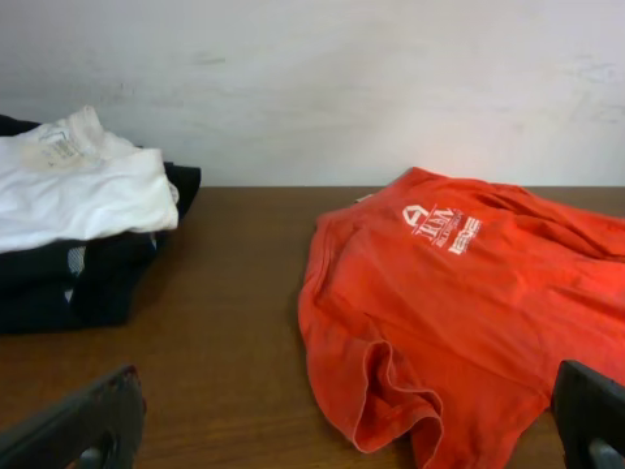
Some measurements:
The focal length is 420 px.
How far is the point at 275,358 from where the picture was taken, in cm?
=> 33
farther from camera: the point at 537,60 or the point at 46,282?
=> point at 537,60
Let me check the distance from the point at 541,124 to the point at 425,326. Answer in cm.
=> 44
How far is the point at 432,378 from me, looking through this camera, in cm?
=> 32
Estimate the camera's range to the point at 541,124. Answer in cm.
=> 62
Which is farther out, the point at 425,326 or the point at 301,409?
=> point at 425,326
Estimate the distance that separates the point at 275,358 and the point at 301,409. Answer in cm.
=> 5
